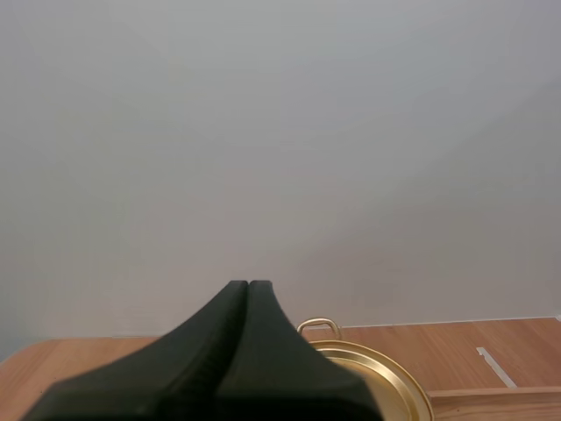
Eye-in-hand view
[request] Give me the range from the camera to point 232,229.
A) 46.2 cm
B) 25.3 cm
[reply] A
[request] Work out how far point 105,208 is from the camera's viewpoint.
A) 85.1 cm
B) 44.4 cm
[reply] B
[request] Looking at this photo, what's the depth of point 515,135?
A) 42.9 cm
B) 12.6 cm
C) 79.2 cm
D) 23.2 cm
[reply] A
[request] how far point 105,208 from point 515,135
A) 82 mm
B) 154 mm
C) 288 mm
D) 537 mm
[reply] D
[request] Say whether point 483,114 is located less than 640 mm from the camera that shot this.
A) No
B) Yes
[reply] B
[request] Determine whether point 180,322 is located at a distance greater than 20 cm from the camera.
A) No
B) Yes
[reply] B
